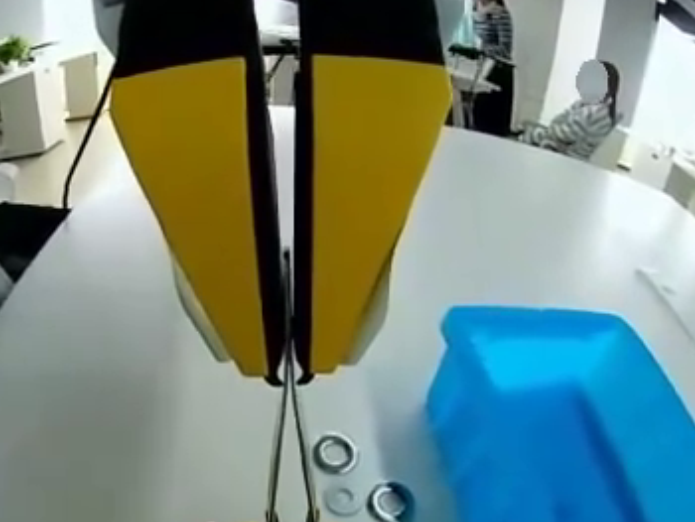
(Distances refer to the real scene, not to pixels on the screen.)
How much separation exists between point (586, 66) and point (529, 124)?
0.497m

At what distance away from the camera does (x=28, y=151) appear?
2554 millimetres

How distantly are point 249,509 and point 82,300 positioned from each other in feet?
0.550

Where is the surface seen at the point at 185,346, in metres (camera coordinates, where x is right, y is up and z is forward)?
(-0.083, -0.043, 0.202)

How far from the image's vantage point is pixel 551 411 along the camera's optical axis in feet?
0.651

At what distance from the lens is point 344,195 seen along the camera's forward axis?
0.183 feet

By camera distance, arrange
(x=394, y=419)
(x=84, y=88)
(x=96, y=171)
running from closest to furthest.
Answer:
(x=394, y=419) → (x=96, y=171) → (x=84, y=88)

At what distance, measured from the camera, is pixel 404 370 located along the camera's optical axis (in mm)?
213

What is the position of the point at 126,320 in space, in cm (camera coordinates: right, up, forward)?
(-12.4, -3.0, 21.1)

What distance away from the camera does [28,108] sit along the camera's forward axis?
2.370 m

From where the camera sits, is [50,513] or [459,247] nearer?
[50,513]

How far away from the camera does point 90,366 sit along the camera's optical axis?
0.587ft

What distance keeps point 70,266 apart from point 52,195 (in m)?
2.306

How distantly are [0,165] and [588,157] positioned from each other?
244.1cm

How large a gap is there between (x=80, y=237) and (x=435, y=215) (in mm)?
307

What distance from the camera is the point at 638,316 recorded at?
1.013ft

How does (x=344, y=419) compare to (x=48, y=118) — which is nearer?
(x=344, y=419)

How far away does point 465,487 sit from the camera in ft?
0.468

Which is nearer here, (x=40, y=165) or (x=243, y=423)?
(x=243, y=423)

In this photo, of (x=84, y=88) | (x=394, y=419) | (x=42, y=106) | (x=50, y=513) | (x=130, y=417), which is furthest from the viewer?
(x=84, y=88)

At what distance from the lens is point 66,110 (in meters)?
3.242

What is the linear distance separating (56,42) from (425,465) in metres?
4.632

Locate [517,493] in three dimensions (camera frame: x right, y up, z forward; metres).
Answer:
(0.056, -0.070, 0.110)
